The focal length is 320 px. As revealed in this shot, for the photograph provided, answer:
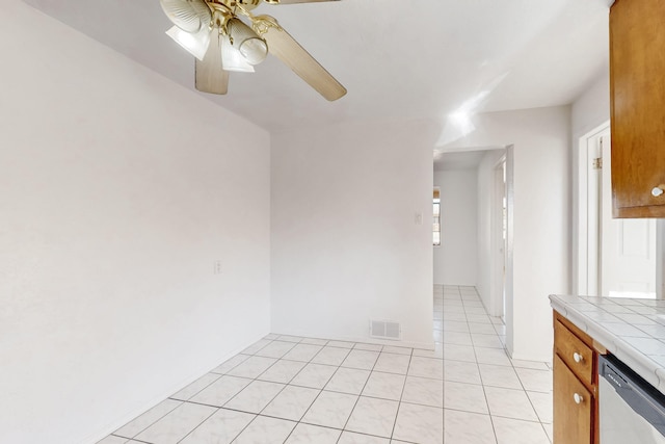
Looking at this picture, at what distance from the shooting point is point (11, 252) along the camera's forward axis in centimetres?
150

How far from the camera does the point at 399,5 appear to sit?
1.55 metres

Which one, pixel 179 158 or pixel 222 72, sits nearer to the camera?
pixel 222 72

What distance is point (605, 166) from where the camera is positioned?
2.52 meters

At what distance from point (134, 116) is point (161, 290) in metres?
1.21

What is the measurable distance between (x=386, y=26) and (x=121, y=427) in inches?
112

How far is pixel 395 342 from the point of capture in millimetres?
3307

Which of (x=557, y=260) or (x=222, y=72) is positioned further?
(x=557, y=260)

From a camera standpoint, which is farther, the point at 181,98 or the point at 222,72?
the point at 181,98

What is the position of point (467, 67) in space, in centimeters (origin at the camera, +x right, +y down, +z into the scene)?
(92, -105, 215)

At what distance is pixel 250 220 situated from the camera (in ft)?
11.0

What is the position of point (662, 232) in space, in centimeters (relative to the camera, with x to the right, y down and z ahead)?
(165, 5, 158)

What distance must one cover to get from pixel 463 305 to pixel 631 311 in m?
3.66

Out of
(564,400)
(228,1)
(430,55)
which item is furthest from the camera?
(430,55)

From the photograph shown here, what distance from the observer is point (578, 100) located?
8.64ft

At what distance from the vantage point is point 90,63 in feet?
6.03

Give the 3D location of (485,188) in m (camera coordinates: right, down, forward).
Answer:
(2.34, -0.51, 4.83)

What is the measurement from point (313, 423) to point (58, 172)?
2.08m

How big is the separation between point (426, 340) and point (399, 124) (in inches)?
88.0

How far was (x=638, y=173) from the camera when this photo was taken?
130 cm

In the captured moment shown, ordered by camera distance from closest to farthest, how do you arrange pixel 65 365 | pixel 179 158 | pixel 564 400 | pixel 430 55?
1. pixel 564 400
2. pixel 65 365
3. pixel 430 55
4. pixel 179 158

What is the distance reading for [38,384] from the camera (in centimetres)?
159

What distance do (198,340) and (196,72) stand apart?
211 centimetres
